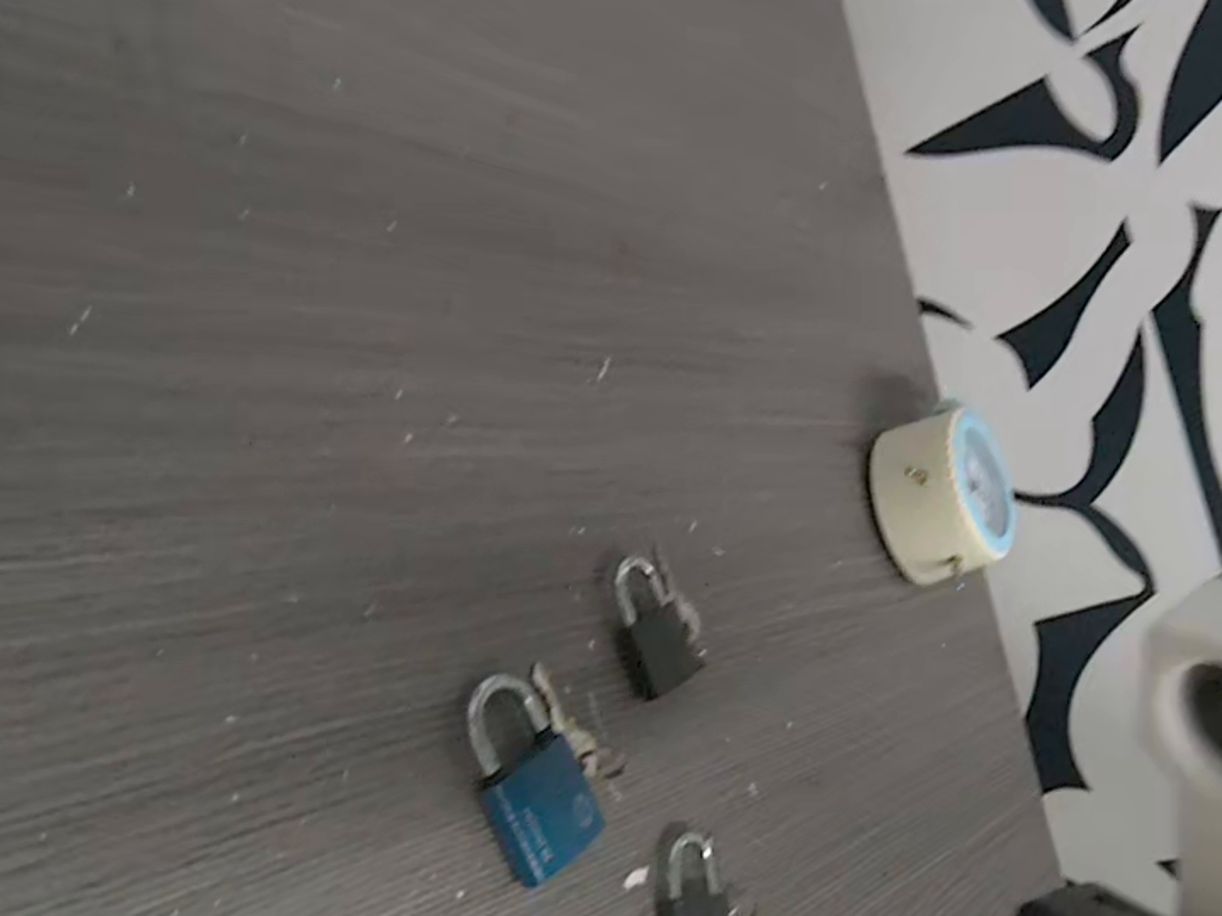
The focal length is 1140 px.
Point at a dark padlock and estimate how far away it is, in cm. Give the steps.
Location: (656, 631)
Endpoints: (637, 555), (672, 689)
Span in pixels = √((672 - 637)² + (689 - 555)²) = 138 px
True span ≈ 5.3 cm
Depth = focal length · true span / span in pixels = 1140 · 5.3 / 138 = 43.8 cm
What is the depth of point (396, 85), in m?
0.410
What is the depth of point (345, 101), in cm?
38.9
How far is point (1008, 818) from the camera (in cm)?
68.0
